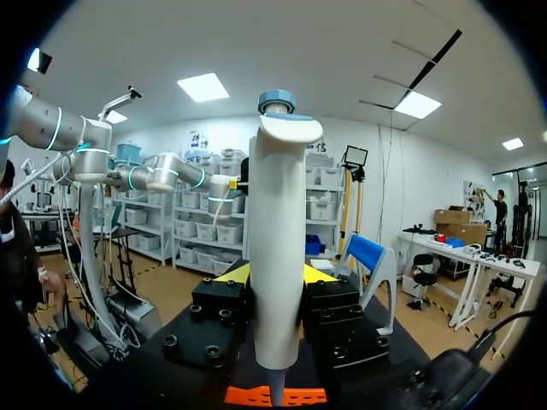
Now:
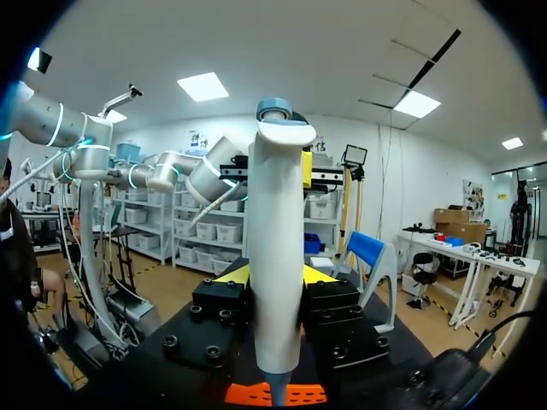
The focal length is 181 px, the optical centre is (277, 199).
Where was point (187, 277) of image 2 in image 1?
[187, 277]
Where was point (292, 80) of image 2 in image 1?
[293, 81]
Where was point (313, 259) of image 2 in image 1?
[313, 261]
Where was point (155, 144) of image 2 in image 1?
[156, 145]
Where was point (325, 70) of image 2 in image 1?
[325, 71]
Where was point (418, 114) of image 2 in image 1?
[418, 114]
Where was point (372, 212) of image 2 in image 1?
[372, 213]
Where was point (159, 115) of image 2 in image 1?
[159, 116]
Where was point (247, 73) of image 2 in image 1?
[247, 73]
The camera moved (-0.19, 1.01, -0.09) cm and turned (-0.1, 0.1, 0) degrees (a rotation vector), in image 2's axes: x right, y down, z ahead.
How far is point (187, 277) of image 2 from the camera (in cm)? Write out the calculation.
Match in image 1: (187, 277)
Lens distortion: too large to triangulate
Depth: about 210.4 cm
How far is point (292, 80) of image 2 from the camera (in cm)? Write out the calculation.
Match in image 1: (293, 81)
Lens distortion: too large to triangulate
Depth: about 189.5 cm
